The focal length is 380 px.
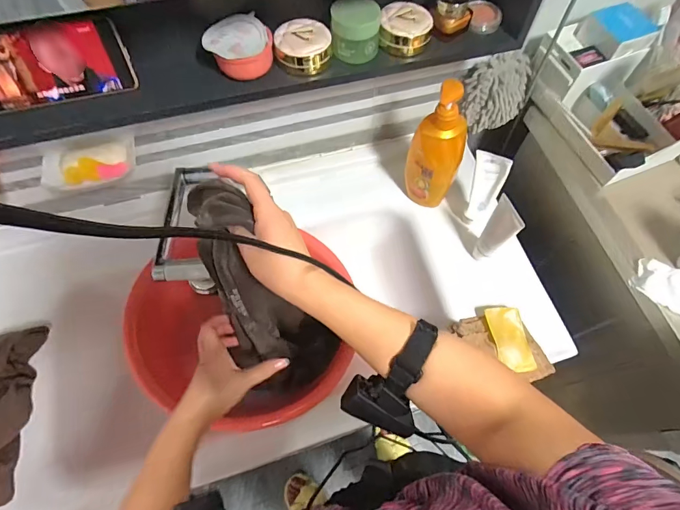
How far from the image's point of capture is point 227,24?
1.578 feet

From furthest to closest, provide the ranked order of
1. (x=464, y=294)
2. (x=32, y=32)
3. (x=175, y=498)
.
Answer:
1. (x=464, y=294)
2. (x=32, y=32)
3. (x=175, y=498)

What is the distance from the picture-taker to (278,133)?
2.304 feet

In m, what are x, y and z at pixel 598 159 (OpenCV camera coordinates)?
(0.414, -0.153, 0.585)

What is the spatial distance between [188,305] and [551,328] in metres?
0.641

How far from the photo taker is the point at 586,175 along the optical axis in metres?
0.608

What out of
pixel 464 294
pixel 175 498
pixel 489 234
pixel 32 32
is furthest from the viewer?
pixel 464 294

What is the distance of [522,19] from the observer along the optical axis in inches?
19.50

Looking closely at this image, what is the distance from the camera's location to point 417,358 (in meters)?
0.332

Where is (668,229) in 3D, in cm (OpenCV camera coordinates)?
(51.7, -4.0, 56.6)

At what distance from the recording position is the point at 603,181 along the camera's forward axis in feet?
1.929

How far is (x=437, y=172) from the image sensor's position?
659mm

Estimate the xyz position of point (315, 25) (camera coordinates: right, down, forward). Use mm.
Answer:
(-29, -294, 494)

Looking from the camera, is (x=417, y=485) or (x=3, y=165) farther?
(x=3, y=165)

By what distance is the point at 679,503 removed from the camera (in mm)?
202

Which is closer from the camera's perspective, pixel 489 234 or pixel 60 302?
pixel 489 234

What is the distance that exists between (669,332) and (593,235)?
0.572 feet

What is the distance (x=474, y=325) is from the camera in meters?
0.629

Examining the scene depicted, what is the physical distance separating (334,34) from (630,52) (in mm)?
452

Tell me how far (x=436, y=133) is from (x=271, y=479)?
1255 millimetres

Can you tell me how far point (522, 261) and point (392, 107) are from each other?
367mm

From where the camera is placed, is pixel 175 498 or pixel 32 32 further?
pixel 32 32

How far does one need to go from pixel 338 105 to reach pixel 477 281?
0.408 meters
